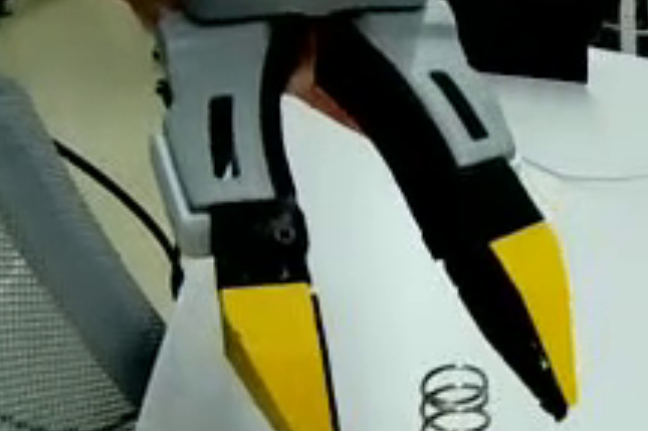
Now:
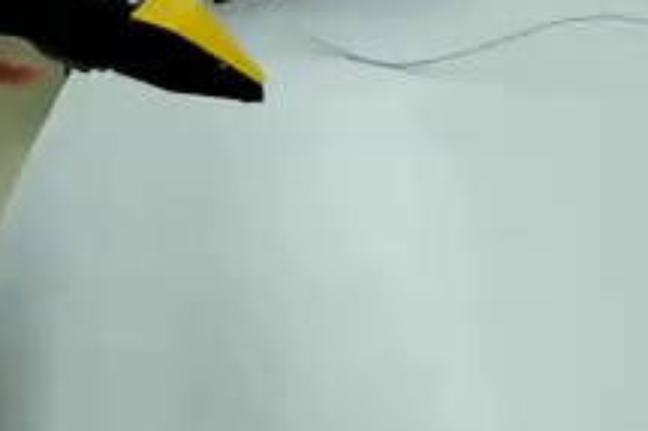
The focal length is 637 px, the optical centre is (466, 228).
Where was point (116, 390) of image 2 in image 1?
[345, 366]
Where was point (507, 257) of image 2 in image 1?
[633, 341]
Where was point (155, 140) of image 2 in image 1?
[357, 176]
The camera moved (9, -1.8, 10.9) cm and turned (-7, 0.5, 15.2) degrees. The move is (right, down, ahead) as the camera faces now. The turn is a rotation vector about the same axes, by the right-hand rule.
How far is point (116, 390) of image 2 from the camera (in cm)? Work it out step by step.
Same point in image 1: (345, 366)
Lens distortion: too large to triangulate
Estimated depth ≈ 22.2 cm
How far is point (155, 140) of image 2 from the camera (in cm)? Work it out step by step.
Same point in image 1: (357, 176)
Lens distortion: too large to triangulate
Estimated depth ≈ 35.5 cm
